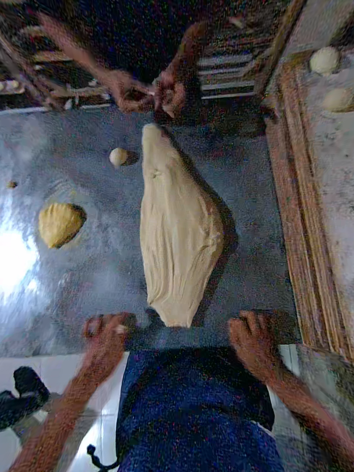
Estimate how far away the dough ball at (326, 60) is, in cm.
40.3
